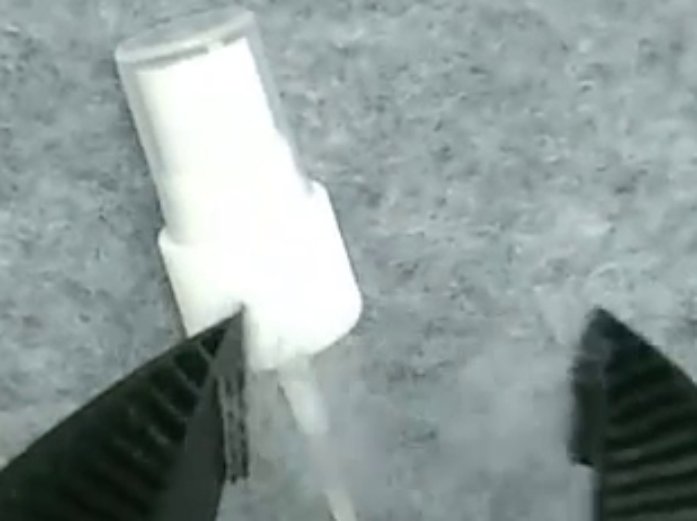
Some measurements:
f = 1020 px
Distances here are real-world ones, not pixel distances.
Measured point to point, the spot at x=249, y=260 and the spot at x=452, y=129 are 3 cm apart.
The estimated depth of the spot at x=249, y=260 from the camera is 13 cm.
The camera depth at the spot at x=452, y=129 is 13 cm.
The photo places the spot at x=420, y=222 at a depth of 13 cm.
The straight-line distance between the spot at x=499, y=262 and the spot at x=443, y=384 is 2 cm.
